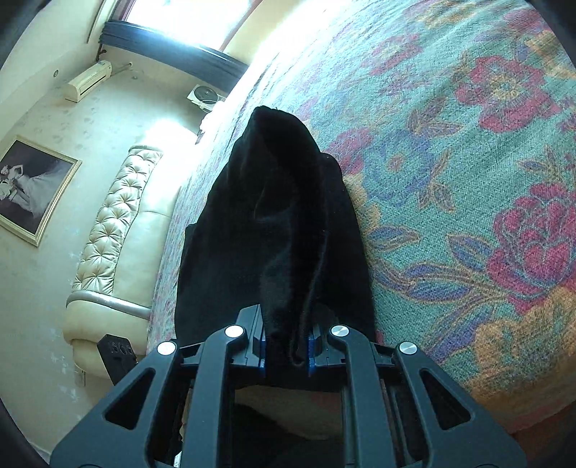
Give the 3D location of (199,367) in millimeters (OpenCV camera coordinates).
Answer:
(-28, 42, 57)

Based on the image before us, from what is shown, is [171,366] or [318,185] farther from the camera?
[318,185]

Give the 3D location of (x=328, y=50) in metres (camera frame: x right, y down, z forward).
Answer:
(0.069, -0.316, 0.280)

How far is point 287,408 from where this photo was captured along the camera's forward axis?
157 mm

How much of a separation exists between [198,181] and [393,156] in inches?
35.88

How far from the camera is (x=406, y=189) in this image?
0.438ft

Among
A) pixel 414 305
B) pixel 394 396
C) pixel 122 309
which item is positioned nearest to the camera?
pixel 394 396

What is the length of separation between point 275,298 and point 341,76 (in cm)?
26.9

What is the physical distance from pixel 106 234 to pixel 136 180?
19.79 inches

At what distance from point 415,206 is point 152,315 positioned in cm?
134.1

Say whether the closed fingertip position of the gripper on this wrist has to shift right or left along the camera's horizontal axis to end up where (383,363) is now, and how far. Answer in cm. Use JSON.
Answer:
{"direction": "right", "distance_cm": 3.2}

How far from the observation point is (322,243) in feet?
0.393

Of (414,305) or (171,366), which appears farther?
(414,305)

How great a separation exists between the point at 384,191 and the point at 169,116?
2.852m

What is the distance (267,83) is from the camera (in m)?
0.529

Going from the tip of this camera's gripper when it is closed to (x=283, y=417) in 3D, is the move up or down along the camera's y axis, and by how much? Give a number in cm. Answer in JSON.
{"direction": "down", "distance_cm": 13.6}

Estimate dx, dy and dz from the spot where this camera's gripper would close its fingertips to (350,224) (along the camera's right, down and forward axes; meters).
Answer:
(0.042, -0.043, 0.019)

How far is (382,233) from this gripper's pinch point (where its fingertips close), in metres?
0.074

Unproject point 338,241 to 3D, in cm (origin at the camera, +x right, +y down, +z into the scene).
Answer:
(3.1, 0.5, 13.4)

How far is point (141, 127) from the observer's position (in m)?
1.853

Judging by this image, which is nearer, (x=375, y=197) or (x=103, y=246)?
(x=375, y=197)

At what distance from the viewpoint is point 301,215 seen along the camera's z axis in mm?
125

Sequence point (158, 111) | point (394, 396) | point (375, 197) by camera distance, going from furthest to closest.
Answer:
point (158, 111) > point (375, 197) > point (394, 396)

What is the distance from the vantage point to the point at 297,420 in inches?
5.60

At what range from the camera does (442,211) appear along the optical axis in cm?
10.9

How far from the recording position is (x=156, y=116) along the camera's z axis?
2.025m

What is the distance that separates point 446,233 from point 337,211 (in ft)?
0.242
